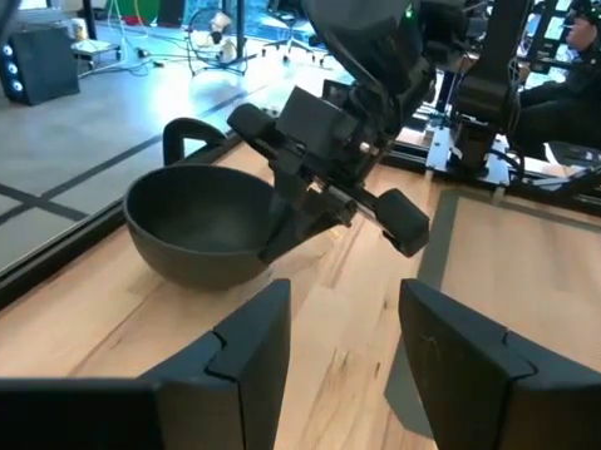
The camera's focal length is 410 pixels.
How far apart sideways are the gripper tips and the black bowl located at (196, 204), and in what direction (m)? left 0.134 metres
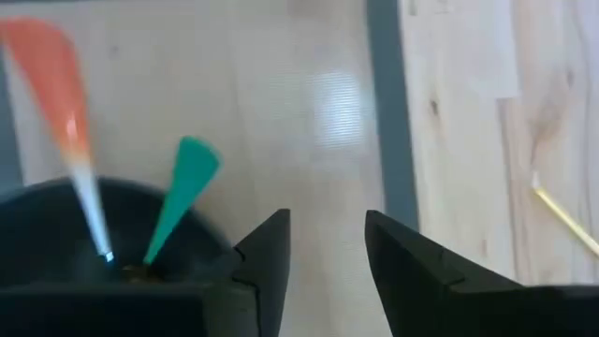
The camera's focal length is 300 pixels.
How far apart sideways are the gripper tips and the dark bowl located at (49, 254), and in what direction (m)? left 0.172 metres
